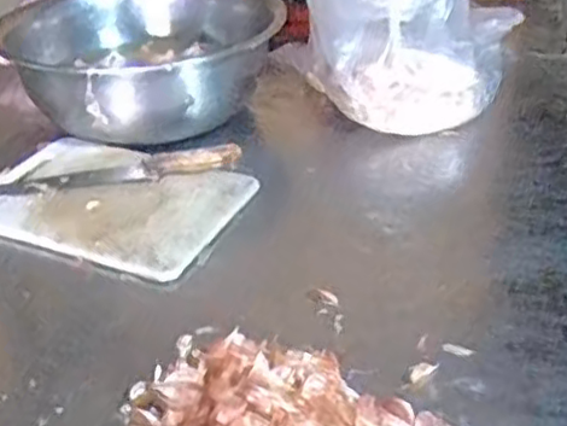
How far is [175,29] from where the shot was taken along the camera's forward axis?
1.298 metres

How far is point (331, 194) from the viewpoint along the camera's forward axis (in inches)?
40.25

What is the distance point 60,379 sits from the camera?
74.4 cm

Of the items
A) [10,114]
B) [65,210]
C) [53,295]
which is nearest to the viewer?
[53,295]

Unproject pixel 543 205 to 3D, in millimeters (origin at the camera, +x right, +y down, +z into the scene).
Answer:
(335, -9, 985)

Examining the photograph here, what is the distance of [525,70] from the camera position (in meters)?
1.337

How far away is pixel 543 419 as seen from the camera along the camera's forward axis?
678mm

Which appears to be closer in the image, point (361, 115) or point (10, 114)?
point (361, 115)

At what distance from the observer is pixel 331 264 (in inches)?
33.30

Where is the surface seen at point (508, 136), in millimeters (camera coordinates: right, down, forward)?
(332, -112, 1127)

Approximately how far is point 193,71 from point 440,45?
1.200 feet

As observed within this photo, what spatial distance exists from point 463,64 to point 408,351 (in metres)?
0.530

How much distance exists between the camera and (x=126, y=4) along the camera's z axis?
1.272 meters

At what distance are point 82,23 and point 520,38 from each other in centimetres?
79.1

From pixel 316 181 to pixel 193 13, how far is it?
17.24 inches

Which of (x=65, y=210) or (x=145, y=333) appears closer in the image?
(x=145, y=333)

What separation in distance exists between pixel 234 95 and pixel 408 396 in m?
0.539

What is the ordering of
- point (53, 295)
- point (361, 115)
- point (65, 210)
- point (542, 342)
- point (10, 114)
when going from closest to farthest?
point (542, 342)
point (53, 295)
point (65, 210)
point (361, 115)
point (10, 114)

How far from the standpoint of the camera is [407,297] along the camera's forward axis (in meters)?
0.804

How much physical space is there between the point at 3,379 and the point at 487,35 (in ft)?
3.246

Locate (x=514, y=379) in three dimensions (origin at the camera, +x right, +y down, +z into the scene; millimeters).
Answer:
(215, 155, 715)

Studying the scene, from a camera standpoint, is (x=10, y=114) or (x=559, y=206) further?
(x=10, y=114)

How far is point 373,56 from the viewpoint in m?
1.130
